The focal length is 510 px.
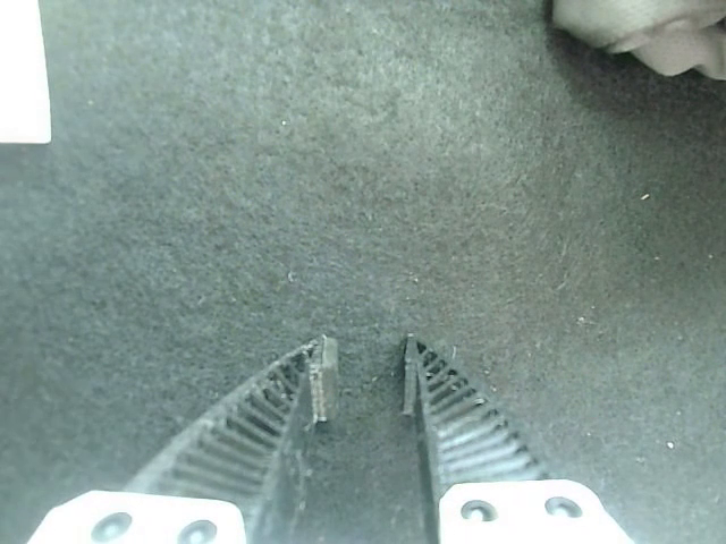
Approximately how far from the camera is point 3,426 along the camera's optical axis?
0.397ft

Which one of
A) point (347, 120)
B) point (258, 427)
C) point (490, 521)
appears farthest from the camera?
point (347, 120)

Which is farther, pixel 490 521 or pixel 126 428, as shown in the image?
pixel 126 428

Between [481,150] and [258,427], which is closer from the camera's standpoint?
[258,427]

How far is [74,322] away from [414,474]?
9.2 cm

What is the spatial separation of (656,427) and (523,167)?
0.255 feet

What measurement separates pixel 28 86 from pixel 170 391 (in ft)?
0.260

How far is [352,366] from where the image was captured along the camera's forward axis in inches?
5.16

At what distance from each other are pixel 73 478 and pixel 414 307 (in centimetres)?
9.2

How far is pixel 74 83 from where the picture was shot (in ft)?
0.392

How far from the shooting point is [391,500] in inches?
5.24

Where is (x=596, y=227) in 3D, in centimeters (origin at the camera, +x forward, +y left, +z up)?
(13.8, -5.9, 1.2)

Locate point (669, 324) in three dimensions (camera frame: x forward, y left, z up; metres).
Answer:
(0.137, -0.078, -0.014)

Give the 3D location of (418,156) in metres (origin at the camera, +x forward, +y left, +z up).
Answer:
(0.130, -0.011, 0.029)

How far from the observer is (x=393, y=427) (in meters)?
0.133

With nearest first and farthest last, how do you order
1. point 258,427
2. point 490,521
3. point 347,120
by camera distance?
1. point 490,521
2. point 258,427
3. point 347,120

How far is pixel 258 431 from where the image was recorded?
0.099m

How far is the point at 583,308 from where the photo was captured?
134 mm

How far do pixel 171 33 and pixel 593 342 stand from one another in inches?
5.09

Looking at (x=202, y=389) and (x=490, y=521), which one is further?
(x=202, y=389)

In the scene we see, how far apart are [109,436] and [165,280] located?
0.131 feet

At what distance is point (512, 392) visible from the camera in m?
0.132

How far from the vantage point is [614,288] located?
0.136 meters
